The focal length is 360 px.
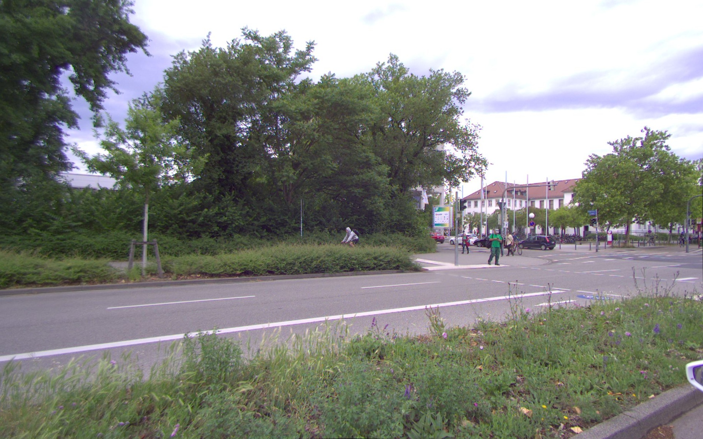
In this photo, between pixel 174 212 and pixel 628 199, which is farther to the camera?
pixel 628 199

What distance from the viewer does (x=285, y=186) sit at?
2791cm

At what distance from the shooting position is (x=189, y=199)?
17.4 metres

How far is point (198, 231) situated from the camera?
59.7 feet

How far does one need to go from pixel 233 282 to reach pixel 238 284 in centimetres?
50

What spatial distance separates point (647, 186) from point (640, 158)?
12.0ft

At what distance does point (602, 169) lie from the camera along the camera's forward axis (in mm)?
41397

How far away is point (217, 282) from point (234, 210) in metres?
8.93

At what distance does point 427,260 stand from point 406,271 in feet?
15.0

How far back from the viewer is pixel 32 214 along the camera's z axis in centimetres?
1456

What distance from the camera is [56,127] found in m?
31.6

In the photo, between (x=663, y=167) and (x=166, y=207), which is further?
(x=663, y=167)

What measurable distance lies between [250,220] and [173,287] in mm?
11068

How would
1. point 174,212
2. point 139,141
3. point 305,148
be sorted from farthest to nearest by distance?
point 305,148 → point 174,212 → point 139,141

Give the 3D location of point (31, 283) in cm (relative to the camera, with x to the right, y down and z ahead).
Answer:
(-827, 151, 924)

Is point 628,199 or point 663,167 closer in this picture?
point 663,167

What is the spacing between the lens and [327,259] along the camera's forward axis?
43.6 ft

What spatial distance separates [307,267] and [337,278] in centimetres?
180

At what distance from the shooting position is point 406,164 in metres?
30.4

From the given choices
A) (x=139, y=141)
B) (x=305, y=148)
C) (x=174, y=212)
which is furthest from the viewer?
(x=305, y=148)

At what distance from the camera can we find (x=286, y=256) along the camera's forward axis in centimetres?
1265

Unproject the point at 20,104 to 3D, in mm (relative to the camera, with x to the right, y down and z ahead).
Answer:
(-15787, -5357, 17069)

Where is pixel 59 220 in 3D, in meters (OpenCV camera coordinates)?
(-12.16, -0.05, 14.87)
